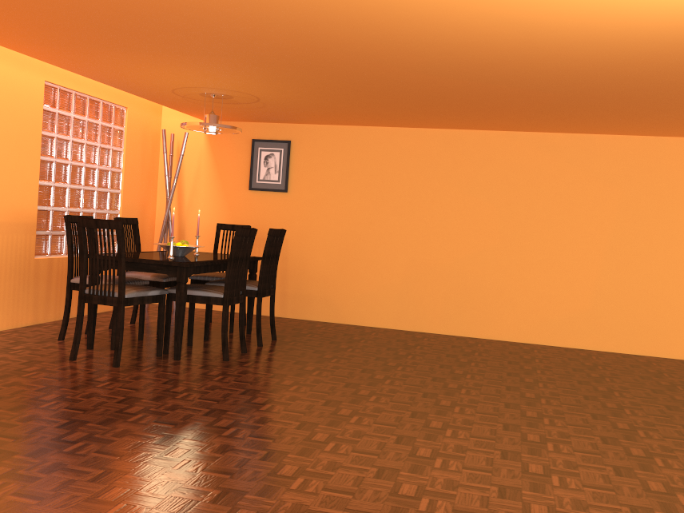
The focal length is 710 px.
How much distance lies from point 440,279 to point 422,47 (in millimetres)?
2923

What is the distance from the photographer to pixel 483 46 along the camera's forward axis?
3216 millimetres

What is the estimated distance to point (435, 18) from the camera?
2.84 metres

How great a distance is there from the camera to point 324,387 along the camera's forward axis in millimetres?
3747

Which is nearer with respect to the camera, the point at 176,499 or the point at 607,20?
the point at 176,499

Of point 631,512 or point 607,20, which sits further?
point 607,20

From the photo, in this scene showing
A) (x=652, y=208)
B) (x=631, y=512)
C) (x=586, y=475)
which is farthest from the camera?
(x=652, y=208)

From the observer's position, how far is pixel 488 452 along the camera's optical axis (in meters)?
2.83

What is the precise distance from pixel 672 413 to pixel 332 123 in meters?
3.53

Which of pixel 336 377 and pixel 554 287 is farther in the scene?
pixel 554 287

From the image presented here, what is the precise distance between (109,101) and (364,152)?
2140 millimetres

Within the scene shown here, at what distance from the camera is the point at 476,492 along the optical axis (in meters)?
2.39

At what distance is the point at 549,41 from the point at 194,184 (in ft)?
13.4

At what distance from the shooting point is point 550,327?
5.74 m

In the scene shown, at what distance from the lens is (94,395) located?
3.26 meters

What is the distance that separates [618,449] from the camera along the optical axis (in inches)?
118

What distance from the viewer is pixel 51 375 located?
3564 mm

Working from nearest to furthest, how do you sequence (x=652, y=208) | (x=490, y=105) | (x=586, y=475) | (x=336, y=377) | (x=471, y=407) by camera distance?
(x=586, y=475) → (x=471, y=407) → (x=336, y=377) → (x=490, y=105) → (x=652, y=208)

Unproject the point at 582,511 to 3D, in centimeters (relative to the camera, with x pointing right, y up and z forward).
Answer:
(77, -82, 229)

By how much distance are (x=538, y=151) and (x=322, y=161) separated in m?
1.82

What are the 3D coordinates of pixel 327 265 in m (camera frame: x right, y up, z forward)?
(-0.13, -0.08, 6.18)

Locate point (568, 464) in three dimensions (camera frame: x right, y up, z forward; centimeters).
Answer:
(87, -80, 275)

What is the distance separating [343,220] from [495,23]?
11.2 feet
